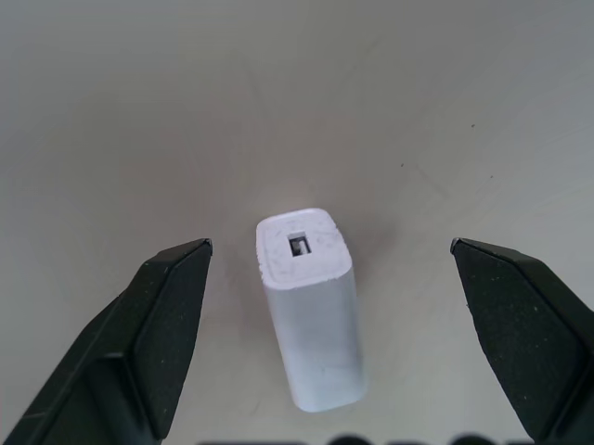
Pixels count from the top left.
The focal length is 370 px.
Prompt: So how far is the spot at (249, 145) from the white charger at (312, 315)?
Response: Estimated: 2.0 inches.

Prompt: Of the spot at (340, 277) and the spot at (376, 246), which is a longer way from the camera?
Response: That would be the spot at (376, 246).

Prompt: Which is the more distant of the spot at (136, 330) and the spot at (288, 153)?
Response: The spot at (288, 153) sits farther back.

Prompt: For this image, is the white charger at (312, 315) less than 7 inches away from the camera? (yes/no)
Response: Yes.

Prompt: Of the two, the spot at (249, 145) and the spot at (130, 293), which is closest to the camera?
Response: The spot at (130, 293) is the nearer one.

